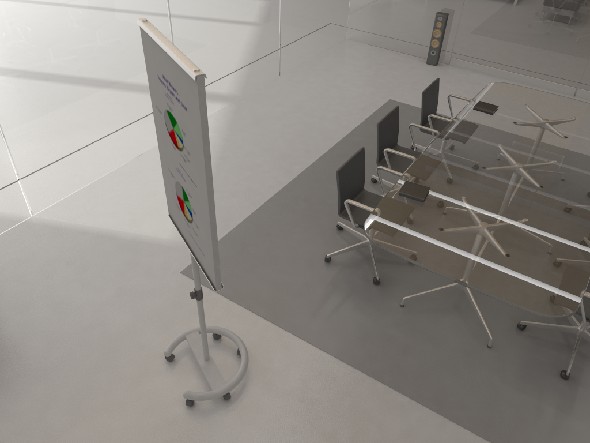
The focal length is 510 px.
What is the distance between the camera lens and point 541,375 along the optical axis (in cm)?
331

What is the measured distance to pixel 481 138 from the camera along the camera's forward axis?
4263mm

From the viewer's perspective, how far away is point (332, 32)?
303 inches

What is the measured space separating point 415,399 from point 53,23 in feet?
12.4

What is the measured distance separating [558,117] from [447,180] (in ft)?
5.37

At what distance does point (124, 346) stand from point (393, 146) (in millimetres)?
2837

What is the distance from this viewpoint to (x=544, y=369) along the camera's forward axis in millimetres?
3352

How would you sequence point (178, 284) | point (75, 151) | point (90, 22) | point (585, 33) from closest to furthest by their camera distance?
1. point (178, 284)
2. point (90, 22)
3. point (75, 151)
4. point (585, 33)

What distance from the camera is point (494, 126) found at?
444cm

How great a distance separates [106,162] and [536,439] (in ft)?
13.7

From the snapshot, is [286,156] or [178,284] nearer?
[178,284]

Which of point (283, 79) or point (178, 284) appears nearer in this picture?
point (178, 284)

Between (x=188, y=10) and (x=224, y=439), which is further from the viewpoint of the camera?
(x=188, y=10)

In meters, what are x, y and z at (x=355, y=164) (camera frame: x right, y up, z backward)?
(0.46, 0.43, -3.88)

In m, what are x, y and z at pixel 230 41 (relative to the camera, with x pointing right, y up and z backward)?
(-0.73, 2.03, -5.78)

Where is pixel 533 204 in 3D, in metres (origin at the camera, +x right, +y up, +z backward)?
(1.66, 0.12, -3.56)

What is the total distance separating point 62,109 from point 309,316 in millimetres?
2690

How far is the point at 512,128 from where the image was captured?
14.5ft

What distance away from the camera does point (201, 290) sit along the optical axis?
111 inches

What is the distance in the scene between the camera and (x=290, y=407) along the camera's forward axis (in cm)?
308

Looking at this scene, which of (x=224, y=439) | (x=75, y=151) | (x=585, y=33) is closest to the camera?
(x=224, y=439)

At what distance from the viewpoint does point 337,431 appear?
2.97m

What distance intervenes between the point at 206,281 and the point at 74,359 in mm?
1042
